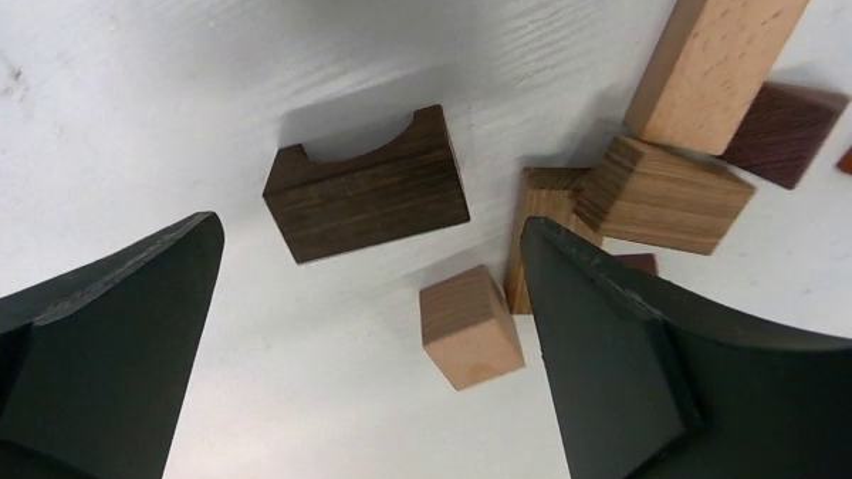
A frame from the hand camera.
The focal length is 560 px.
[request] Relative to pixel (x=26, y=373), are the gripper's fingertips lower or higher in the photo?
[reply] The gripper's fingertips are higher in the photo.
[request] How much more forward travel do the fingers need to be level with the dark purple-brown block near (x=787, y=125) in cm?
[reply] The dark purple-brown block near (x=787, y=125) is 4.2 cm ahead.
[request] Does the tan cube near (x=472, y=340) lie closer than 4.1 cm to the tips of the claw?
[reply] no
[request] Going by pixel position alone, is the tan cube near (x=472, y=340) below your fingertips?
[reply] Yes.
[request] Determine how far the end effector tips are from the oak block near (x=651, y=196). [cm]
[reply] About 9.1 cm.
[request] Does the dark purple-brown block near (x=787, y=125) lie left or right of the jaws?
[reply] My answer: right.
